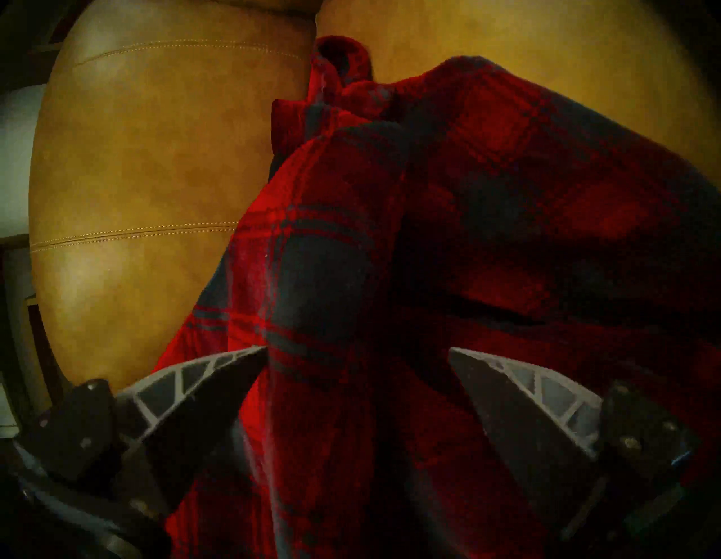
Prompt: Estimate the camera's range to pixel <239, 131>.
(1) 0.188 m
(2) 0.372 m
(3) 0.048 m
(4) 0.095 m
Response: (2) 0.372 m

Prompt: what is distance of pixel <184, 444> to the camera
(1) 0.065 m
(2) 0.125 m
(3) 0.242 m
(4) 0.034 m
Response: (1) 0.065 m

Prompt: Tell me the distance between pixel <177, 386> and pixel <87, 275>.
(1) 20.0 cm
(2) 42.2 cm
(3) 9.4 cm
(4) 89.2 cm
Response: (2) 42.2 cm

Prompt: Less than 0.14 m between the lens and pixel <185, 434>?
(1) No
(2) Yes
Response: (2) Yes

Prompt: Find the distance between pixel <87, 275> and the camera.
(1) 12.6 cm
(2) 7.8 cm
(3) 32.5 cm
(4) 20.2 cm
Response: (3) 32.5 cm

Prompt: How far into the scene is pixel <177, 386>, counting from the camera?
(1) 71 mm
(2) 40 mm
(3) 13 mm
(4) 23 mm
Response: (1) 71 mm

